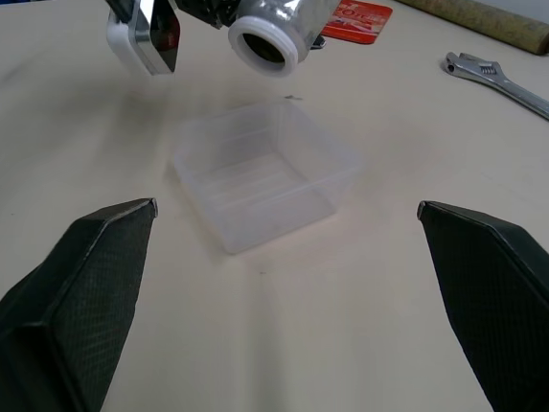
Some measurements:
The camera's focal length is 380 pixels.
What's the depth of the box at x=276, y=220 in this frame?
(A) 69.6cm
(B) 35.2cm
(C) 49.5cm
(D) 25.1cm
D

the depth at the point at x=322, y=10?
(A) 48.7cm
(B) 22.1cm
B

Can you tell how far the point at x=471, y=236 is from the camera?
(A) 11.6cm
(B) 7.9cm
B

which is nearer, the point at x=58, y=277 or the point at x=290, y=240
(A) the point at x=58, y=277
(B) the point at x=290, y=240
A

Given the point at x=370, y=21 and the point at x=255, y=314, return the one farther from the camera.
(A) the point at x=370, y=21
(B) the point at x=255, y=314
A

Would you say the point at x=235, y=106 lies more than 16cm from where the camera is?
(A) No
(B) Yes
B

